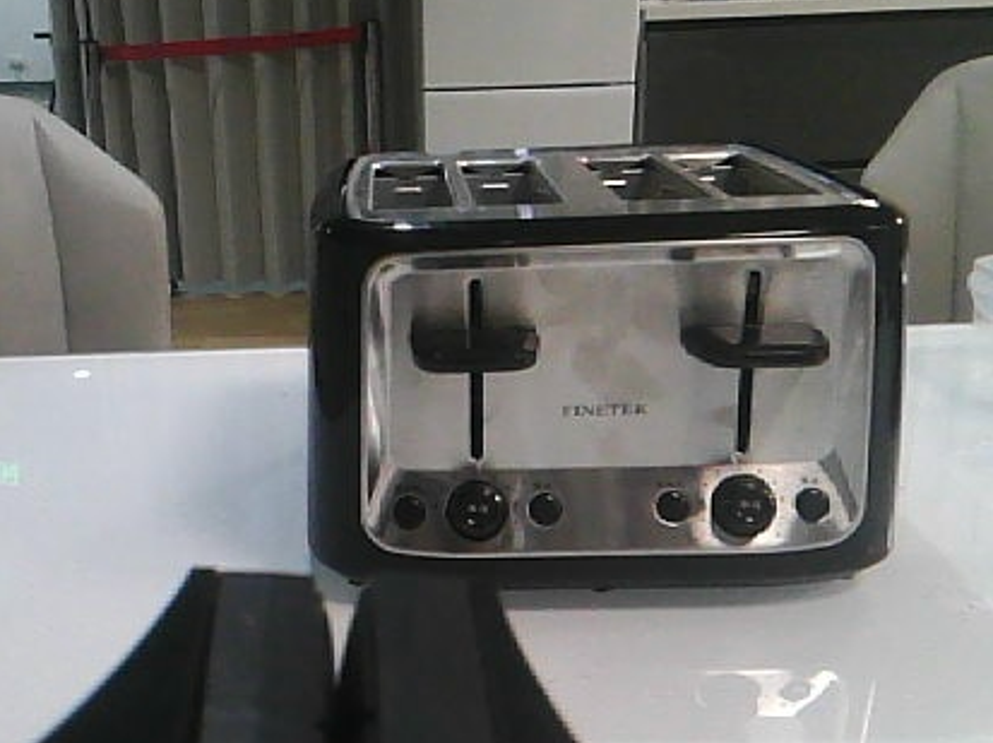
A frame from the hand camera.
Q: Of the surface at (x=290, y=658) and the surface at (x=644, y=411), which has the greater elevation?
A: The surface at (x=290, y=658).
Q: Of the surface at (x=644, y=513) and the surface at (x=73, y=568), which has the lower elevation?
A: The surface at (x=73, y=568).
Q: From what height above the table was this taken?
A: About 10.4 inches.
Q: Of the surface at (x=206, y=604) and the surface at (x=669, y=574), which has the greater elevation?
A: The surface at (x=206, y=604).
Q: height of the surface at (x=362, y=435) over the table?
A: About 3.3 inches.
